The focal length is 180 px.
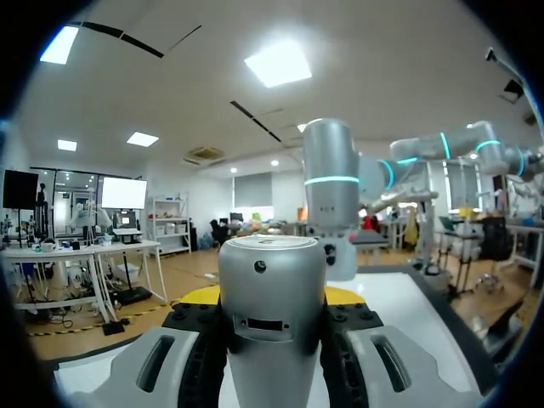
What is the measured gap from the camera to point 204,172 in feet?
17.771

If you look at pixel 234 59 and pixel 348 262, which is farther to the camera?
pixel 234 59

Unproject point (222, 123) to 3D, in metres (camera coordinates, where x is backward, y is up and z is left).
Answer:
(-2.810, 1.521, 0.945)

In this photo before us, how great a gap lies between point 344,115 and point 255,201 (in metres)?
3.963

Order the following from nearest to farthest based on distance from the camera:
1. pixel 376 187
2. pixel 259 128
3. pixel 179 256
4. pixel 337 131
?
pixel 337 131, pixel 376 187, pixel 259 128, pixel 179 256

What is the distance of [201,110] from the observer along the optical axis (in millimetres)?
2304

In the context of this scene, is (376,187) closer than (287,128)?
Yes

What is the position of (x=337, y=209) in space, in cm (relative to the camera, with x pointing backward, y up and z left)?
(-27.3, 0.1, -9.6)

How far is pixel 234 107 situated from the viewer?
7.779ft

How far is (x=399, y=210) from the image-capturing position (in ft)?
13.869

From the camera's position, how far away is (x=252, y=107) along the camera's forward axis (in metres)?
2.414

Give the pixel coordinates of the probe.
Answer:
(273,290)

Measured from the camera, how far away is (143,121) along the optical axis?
2.166 meters

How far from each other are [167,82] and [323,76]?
1945mm

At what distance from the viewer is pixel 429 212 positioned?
161.0cm

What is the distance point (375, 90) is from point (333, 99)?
0.650 metres

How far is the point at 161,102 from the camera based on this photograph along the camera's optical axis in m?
1.859

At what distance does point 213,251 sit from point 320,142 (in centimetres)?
524.8
